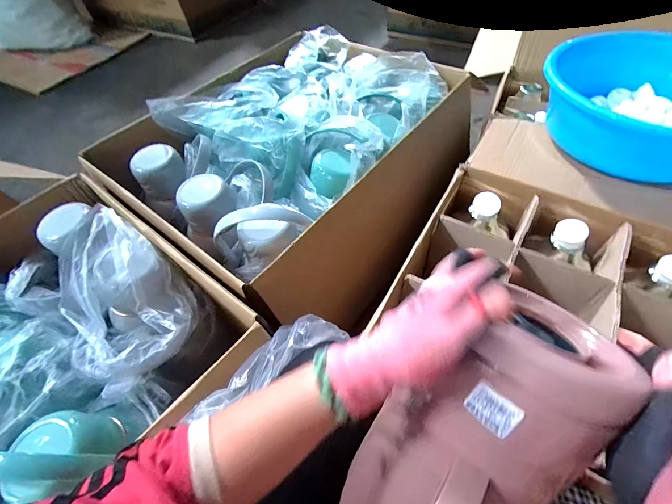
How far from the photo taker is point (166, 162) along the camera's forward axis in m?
0.691

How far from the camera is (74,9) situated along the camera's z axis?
62.54 inches

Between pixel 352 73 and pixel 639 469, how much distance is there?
825 millimetres

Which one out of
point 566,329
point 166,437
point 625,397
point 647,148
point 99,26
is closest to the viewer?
point 625,397

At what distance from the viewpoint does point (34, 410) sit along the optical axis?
1.418 ft

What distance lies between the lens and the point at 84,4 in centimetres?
159.7

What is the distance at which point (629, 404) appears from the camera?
0.226 meters

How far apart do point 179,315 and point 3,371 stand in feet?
0.719

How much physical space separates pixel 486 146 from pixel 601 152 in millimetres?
203

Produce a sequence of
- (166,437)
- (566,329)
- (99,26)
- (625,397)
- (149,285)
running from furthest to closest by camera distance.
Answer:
(99,26) > (149,285) > (566,329) > (166,437) > (625,397)

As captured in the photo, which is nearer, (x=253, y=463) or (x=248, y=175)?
(x=253, y=463)

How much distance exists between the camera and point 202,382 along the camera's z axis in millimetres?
401

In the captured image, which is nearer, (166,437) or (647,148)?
(166,437)

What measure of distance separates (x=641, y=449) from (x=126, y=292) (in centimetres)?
58.4

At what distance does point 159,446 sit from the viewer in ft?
0.831

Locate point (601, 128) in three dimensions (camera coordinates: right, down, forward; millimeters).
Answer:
(489, -227, 611)

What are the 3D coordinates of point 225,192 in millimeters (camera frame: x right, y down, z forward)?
(-216, -117, 646)

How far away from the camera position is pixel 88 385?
0.511 m

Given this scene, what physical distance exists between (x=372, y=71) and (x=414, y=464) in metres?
0.732

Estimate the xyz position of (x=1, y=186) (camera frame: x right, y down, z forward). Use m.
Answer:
(-0.835, -0.164, 0.830)

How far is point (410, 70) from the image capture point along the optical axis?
0.710 m

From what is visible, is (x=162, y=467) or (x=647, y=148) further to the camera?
(x=647, y=148)

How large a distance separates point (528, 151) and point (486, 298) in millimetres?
607
